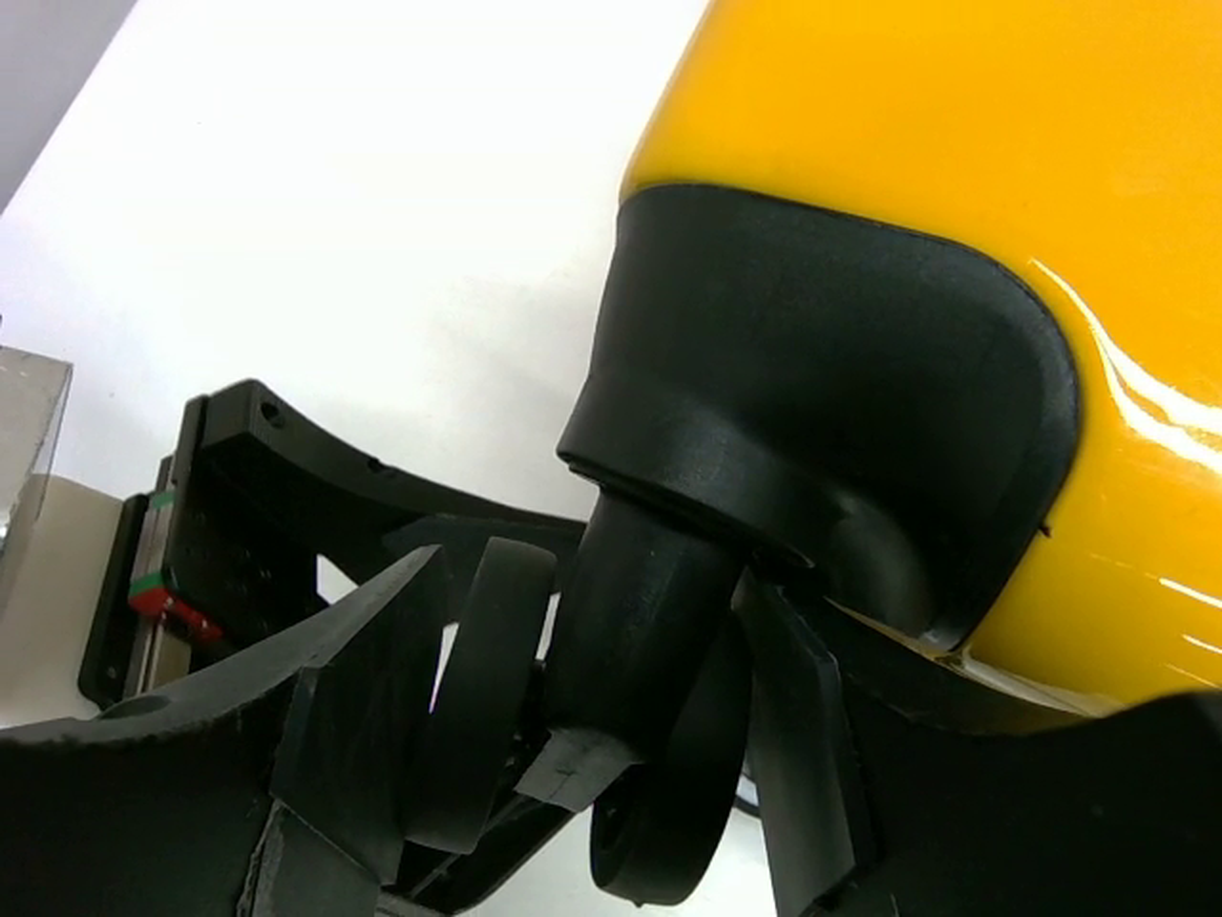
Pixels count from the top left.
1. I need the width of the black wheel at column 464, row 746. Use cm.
approximately 1.3 cm
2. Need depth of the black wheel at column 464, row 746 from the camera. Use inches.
approximately 4.7 in
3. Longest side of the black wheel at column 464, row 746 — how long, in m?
approximately 0.051 m
